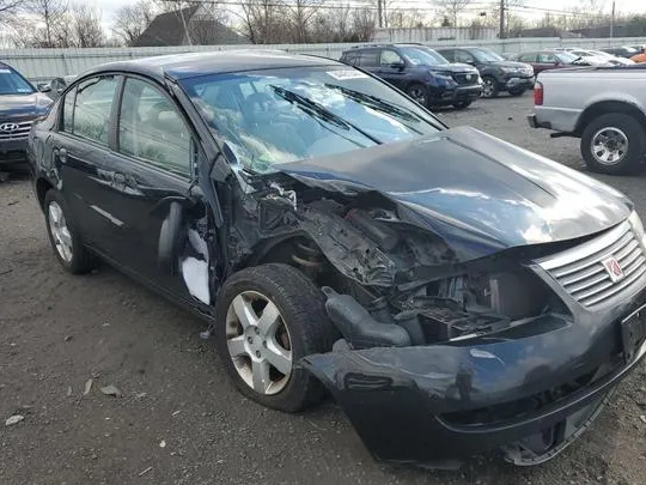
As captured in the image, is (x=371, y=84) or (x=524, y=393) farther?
(x=371, y=84)

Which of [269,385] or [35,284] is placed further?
[35,284]

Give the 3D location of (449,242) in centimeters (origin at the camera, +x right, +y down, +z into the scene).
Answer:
(49, 0, 228)

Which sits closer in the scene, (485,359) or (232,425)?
(485,359)

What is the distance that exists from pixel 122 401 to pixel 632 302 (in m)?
2.54

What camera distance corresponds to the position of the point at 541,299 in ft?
7.44

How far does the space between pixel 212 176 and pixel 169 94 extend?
27.1 inches

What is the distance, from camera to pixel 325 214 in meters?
2.67

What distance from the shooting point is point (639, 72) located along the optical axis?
7.45m

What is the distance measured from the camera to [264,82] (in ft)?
11.8

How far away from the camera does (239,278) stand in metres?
2.90

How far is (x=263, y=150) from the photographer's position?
10.4 ft

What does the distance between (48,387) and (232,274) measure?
4.24ft

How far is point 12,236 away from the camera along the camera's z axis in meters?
6.26

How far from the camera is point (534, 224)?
7.73 feet

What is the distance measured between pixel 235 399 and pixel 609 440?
1822mm

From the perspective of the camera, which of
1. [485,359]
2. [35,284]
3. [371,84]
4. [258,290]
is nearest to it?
[485,359]

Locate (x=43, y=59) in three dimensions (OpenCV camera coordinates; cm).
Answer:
(-1044, -684, 2277)

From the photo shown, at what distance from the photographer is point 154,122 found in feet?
11.7

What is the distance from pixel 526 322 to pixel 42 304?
3.65 metres

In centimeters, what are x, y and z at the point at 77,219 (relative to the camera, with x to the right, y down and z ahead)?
(-181, -17, 444)

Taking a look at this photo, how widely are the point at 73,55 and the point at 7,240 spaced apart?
19.9m

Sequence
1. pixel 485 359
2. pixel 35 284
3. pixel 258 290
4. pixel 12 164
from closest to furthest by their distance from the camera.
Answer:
pixel 485 359 → pixel 258 290 → pixel 35 284 → pixel 12 164
